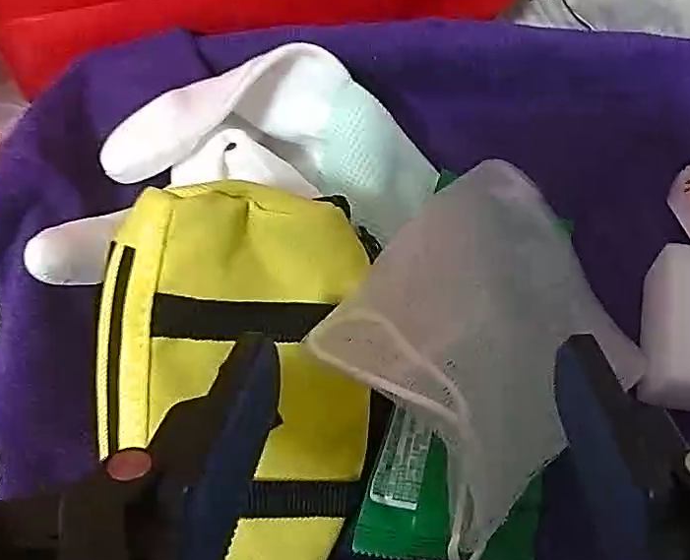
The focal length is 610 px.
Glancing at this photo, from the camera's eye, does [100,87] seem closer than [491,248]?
No

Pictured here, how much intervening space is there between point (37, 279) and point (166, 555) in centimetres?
12.6

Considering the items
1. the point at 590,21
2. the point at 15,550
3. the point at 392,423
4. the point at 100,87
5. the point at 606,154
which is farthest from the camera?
the point at 590,21

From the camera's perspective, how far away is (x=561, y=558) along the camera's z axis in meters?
0.163

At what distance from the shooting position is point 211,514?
3.34 inches

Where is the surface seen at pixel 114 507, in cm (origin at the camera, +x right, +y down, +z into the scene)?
(-3.1, 3.1, 7.4)

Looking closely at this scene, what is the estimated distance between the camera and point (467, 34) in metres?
0.216

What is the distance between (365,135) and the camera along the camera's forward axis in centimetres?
18.7

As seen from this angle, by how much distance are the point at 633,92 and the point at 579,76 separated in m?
0.027

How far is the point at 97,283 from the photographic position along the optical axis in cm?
18.4

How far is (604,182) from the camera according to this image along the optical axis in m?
0.223

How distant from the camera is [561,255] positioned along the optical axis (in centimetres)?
19.1

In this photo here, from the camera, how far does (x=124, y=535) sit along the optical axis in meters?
0.070

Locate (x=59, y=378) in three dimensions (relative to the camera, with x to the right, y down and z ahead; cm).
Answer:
(-8.5, 3.1, 16.5)

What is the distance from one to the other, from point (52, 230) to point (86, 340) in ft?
0.115

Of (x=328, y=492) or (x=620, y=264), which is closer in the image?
(x=328, y=492)

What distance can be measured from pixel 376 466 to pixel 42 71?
0.200 metres

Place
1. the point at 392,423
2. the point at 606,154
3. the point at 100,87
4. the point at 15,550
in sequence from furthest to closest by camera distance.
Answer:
the point at 606,154, the point at 100,87, the point at 392,423, the point at 15,550

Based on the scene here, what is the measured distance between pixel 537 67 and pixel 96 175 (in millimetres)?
173

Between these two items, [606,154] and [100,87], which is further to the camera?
[606,154]

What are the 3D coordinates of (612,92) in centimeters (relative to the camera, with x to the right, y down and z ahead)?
(11.3, -7.8, 22.9)

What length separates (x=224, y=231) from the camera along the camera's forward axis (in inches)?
5.58

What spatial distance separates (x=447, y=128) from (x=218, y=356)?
0.135 meters
